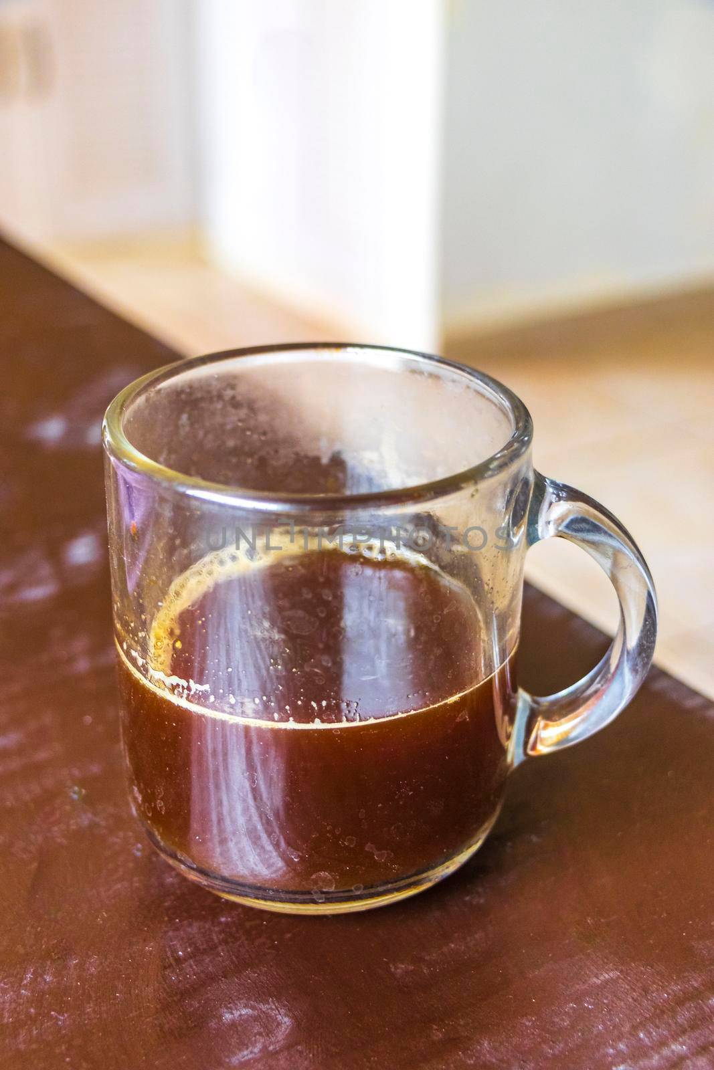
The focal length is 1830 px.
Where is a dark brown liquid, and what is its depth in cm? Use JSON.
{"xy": [322, 727], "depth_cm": 34.6}
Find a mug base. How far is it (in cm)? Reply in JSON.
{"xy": [320, 897], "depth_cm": 36.1}
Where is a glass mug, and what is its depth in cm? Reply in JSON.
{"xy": [335, 618], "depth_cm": 35.5}
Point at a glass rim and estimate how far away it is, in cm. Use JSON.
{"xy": [314, 502], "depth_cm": 32.5}
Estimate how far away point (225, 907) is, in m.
0.370
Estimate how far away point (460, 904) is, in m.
0.371
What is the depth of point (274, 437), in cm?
42.7
